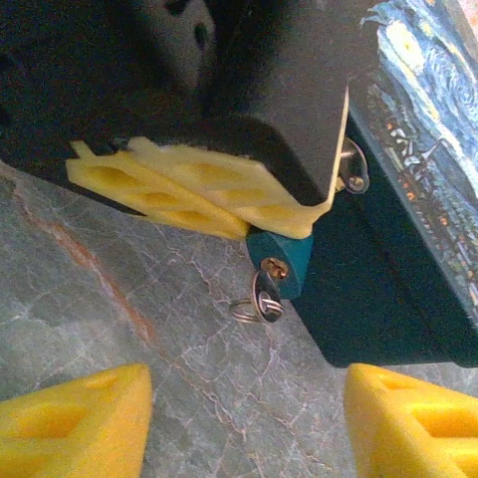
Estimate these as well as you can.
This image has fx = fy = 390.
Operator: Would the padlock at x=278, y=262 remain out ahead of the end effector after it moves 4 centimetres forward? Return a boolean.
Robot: False
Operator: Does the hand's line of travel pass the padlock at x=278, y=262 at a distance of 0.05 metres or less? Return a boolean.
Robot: True
